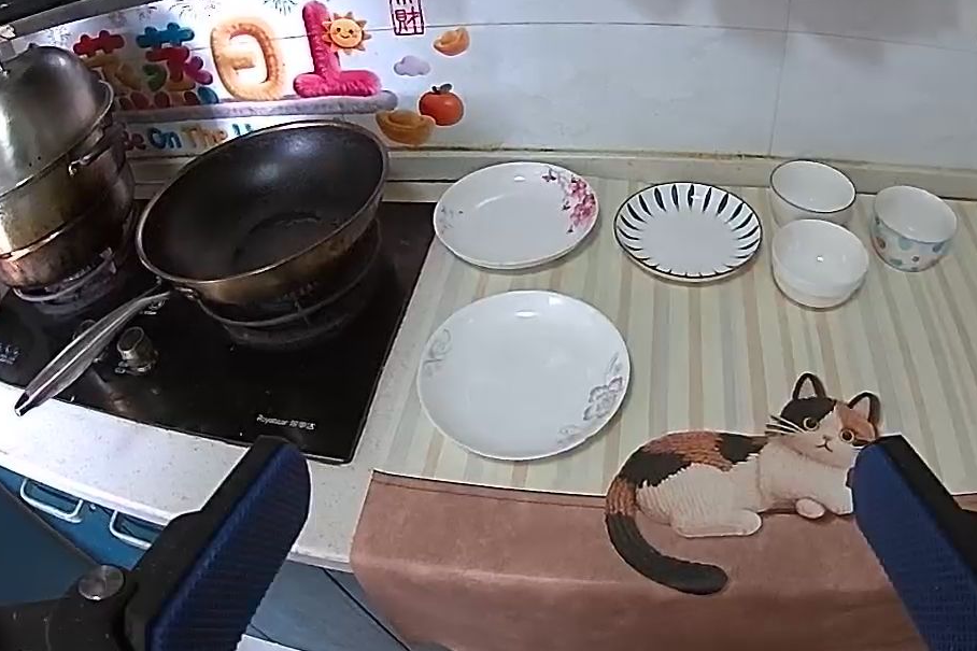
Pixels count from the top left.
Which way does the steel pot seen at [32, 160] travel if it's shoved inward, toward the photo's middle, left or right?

right

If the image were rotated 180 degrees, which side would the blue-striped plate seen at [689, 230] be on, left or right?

left

